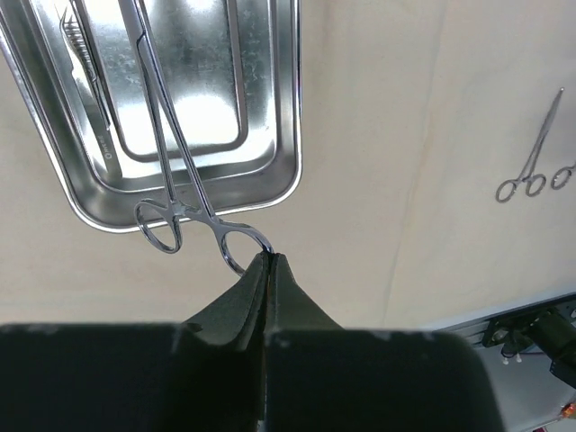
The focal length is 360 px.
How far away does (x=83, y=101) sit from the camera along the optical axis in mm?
235

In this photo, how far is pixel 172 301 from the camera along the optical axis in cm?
35.0

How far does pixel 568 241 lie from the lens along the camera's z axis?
1.602ft

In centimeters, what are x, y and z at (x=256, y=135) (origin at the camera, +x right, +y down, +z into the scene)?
(-2.3, -6.8, 28.3)

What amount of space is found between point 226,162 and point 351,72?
122 millimetres

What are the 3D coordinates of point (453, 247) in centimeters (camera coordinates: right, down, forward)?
(20.2, 3.4, 42.5)

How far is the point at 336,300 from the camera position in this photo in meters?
0.42

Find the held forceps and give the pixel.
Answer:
[187, 211]

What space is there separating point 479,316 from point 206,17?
53.7 centimetres

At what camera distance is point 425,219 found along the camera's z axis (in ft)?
1.27

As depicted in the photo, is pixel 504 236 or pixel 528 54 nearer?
pixel 528 54

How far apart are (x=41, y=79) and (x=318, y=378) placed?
0.870 ft

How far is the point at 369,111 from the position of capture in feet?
0.98

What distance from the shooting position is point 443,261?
43.4 centimetres

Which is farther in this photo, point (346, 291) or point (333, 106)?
point (346, 291)

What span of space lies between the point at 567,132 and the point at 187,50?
1.295 ft

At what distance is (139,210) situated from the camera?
10.48 inches

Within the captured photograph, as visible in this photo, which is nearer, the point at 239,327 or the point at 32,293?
the point at 239,327
